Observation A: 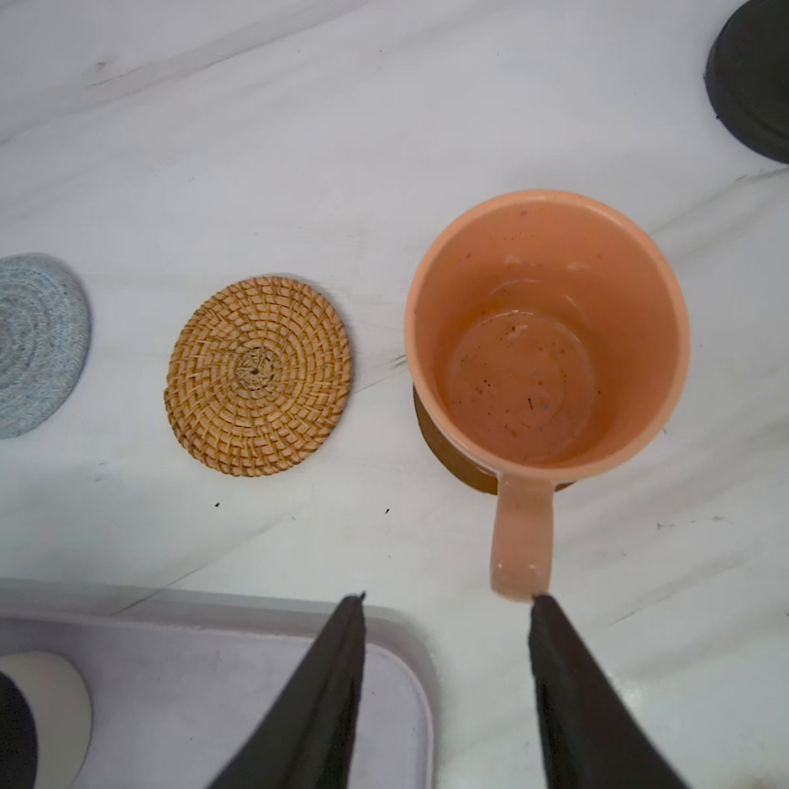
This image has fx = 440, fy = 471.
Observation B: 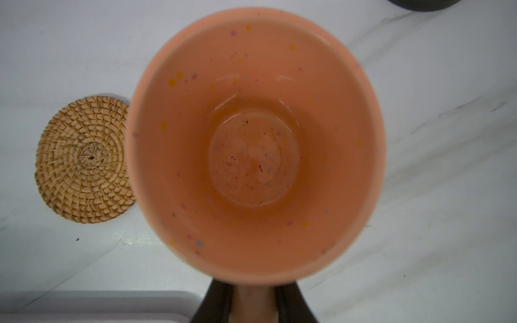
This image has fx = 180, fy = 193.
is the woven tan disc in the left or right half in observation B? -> Left
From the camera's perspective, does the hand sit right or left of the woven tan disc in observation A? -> Right
